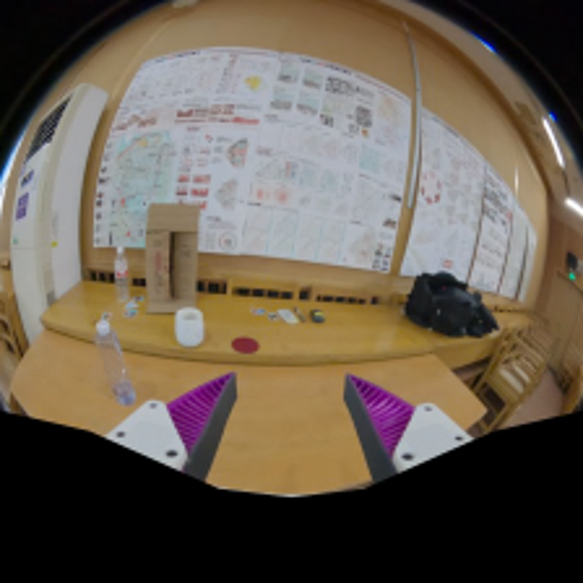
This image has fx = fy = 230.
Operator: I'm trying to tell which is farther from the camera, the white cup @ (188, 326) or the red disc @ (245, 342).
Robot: The red disc lies farther out.
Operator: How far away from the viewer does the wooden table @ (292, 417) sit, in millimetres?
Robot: I'd say 527 mm.
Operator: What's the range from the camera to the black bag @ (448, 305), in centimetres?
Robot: 94.9 cm or so.
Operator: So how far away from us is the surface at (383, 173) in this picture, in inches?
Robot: It's 40.1 in away.
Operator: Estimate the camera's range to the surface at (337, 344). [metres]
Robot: Roughly 0.815 m from the viewpoint.
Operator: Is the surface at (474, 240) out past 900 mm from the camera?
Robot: yes
